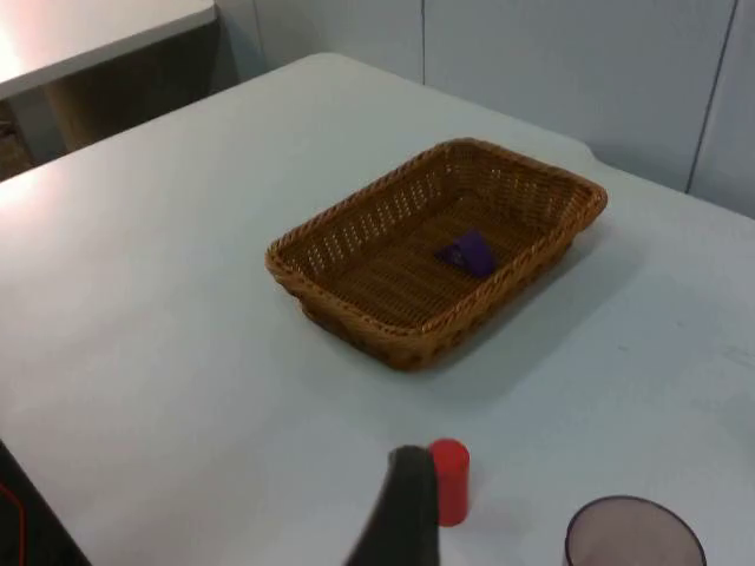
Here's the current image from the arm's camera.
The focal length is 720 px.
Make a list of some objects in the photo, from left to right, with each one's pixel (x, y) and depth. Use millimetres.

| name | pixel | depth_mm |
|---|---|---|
| brown wicker basket | [365, 269] | 710 |
| red cylinder | [451, 458] | 459 |
| purple object | [471, 252] | 689 |

